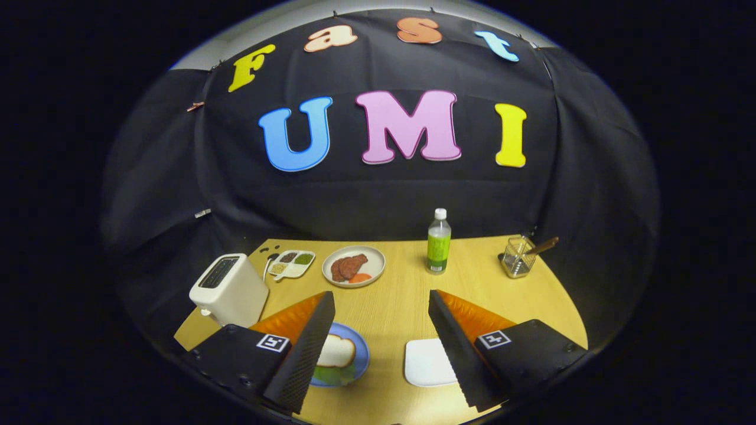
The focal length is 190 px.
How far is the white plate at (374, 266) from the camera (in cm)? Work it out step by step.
Real span ≈ 20.3 cm
Edges: (322, 266), (384, 266)
Span in the image = 384 - 322 = 62 px
Distance = focal length * real span / span in the image = 190 * 20.3 / 62 = 62.2 cm
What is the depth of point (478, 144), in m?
0.584
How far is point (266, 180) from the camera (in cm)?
71.4
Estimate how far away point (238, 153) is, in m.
0.651
